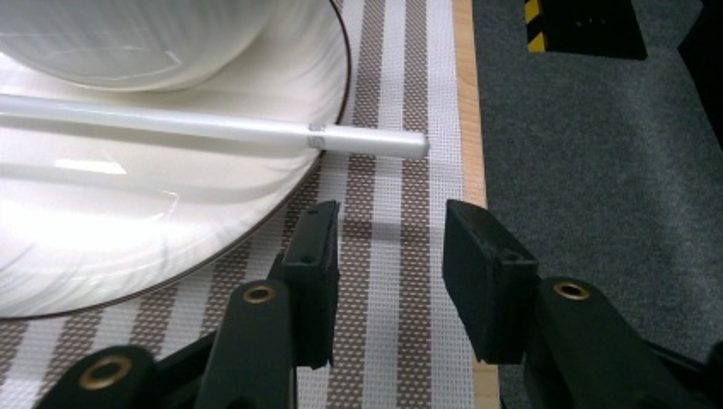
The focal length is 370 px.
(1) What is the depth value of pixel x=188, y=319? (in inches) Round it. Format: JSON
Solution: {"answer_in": 5}
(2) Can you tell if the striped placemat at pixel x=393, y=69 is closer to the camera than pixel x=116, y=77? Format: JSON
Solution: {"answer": false}
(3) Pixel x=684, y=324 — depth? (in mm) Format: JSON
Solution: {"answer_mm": 771}
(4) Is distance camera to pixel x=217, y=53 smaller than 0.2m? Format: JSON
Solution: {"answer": true}
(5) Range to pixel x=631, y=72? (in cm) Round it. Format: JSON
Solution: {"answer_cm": 107}
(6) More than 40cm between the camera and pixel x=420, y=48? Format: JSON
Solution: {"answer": false}
